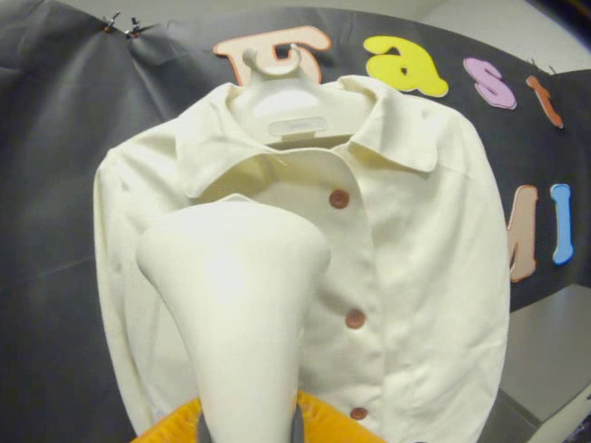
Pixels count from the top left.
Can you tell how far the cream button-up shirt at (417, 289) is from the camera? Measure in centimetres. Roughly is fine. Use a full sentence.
The depth of the cream button-up shirt at (417, 289) is 21 centimetres.
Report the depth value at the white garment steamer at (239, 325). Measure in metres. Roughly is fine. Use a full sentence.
The z-distance from the camera to the white garment steamer at (239, 325) is 0.10 metres.
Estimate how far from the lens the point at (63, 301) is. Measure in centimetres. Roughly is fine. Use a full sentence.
In this image, the depth of the point at (63, 301) is roughly 30 centimetres.
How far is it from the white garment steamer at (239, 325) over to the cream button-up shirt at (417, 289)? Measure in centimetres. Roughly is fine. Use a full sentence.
Between the white garment steamer at (239, 325) and the cream button-up shirt at (417, 289), the distance is 16 centimetres.
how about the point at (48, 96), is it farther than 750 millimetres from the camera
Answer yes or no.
no
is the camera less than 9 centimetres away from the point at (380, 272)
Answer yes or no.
no
